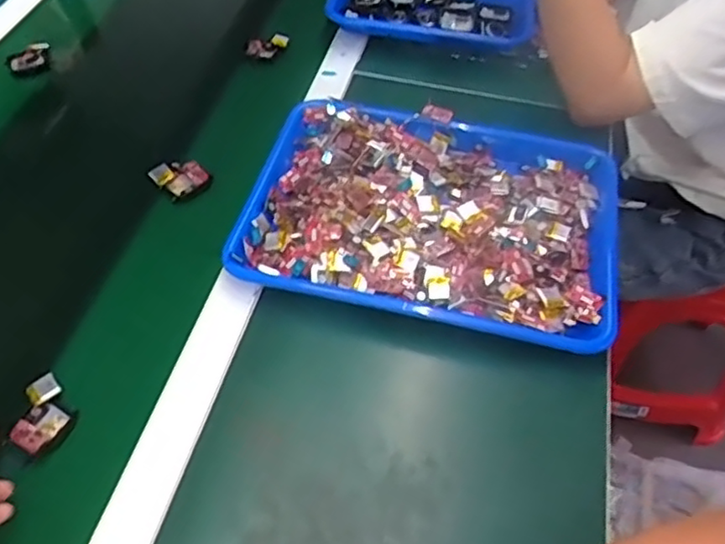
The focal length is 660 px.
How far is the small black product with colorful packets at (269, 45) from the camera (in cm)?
79.9
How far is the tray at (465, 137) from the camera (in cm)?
60.9
